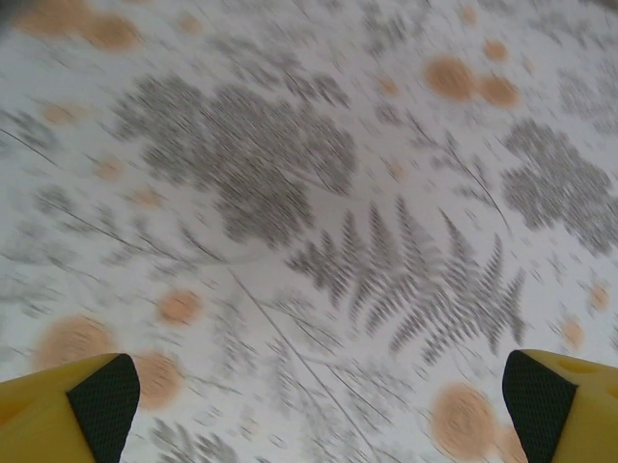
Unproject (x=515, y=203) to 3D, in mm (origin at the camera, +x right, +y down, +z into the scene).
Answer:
(144, -21, 266)

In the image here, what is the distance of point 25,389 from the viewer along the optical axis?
0.237 feet

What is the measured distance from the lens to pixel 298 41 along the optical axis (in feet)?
0.895

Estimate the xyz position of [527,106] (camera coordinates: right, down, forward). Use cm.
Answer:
(16.9, -9.9, 29.3)

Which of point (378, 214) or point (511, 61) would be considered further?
point (511, 61)

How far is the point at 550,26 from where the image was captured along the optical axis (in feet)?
1.058

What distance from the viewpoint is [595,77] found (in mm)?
314

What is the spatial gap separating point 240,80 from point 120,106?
0.079 m

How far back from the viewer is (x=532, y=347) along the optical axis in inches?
9.36

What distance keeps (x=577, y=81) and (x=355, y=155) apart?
21.3 cm

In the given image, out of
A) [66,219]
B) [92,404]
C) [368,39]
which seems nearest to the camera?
[92,404]

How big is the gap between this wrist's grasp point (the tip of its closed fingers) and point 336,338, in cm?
12.8

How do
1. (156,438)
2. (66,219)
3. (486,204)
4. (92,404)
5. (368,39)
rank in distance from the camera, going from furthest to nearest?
(368,39), (486,204), (66,219), (156,438), (92,404)

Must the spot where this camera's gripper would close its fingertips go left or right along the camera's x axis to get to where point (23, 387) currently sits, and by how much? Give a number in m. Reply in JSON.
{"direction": "left", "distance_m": 0.059}

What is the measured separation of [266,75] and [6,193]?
173 mm

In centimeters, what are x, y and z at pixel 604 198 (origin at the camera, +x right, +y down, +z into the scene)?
(22.1, -2.6, 28.1)

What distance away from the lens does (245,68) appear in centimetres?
25.9

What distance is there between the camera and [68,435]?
2.76 inches

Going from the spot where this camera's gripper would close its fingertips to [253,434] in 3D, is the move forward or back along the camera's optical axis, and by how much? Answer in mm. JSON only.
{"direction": "forward", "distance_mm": 104}

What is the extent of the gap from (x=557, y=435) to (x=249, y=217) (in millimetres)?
185

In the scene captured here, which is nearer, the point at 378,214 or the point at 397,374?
the point at 397,374

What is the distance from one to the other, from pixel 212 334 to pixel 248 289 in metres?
0.031

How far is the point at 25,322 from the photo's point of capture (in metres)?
0.194

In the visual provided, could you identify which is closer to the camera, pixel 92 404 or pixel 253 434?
pixel 92 404

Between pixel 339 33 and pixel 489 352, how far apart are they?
0.810ft

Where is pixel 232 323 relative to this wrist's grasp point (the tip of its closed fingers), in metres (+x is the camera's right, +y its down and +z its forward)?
(-0.047, 0.017, 0.117)

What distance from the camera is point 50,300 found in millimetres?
198
